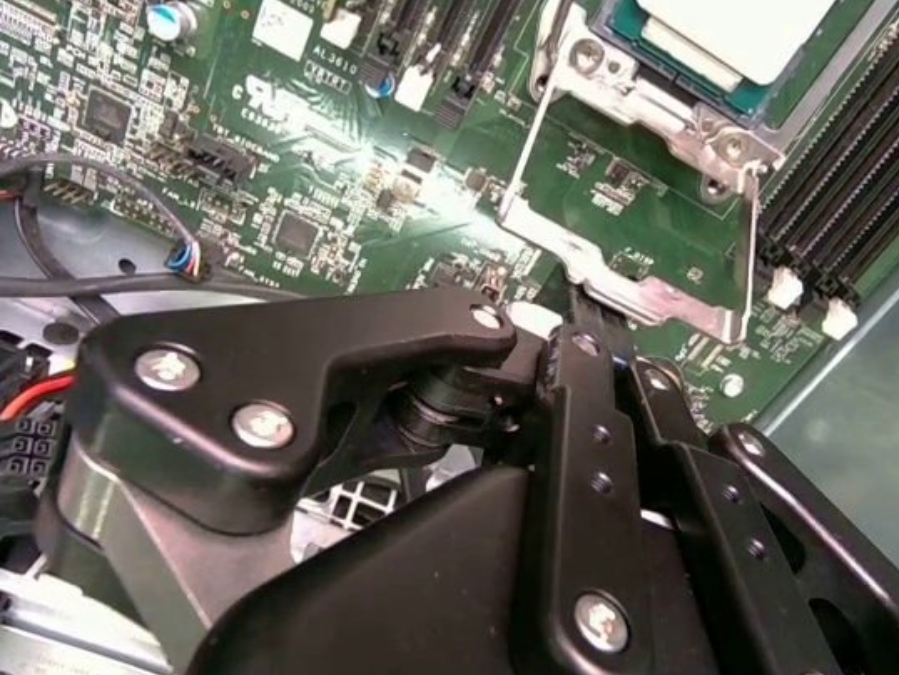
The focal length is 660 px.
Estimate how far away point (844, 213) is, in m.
0.189
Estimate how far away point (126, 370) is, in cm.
6.6
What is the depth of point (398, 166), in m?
0.188
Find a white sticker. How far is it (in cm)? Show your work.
Pixel: (284, 27)
Endpoints: (258, 16), (306, 39)
Apparent size = sqrt((306 - 258)**2 + (39 - 16)**2) = 53 px
Actual size ~ 1.3 cm
Depth = focal length * actual size / apparent size = 660 * 1.3 / 53 = 16.2 cm
